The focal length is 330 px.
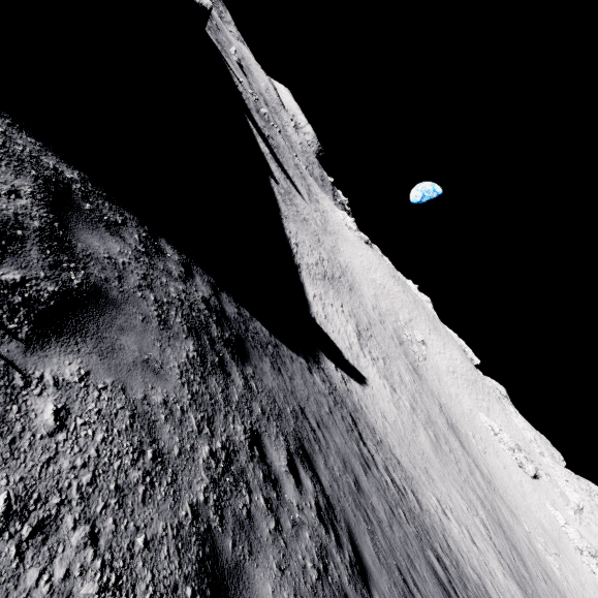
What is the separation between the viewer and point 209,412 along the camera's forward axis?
13.1 feet

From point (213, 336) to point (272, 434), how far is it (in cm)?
192

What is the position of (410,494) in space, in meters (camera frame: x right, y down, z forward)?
(5.88, 10.30, 17.62)

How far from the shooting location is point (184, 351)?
4335 mm

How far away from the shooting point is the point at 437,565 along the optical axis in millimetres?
11917

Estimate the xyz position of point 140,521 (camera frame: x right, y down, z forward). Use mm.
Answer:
(-1078, 1515, 2247)

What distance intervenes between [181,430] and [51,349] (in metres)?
1.42

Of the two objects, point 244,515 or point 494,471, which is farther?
point 494,471

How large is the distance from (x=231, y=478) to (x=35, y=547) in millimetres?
2150

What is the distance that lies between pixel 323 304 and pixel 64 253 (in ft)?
112

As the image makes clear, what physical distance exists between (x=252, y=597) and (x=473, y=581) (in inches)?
736

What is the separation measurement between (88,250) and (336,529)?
555 centimetres

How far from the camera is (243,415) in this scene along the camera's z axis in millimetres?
4875

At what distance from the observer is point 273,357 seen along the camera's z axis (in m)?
9.56

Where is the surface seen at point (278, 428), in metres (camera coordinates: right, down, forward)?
(-0.37, 2.30, 5.90)

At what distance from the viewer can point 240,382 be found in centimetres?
557

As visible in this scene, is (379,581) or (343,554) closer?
(343,554)

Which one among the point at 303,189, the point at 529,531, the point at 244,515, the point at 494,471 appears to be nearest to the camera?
the point at 244,515

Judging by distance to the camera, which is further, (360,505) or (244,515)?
(360,505)

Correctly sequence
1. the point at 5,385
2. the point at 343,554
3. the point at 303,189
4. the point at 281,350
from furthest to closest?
1. the point at 303,189
2. the point at 281,350
3. the point at 343,554
4. the point at 5,385

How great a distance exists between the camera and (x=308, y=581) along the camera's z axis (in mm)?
3738

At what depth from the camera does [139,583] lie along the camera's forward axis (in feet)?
6.59

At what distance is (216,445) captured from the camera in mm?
3708
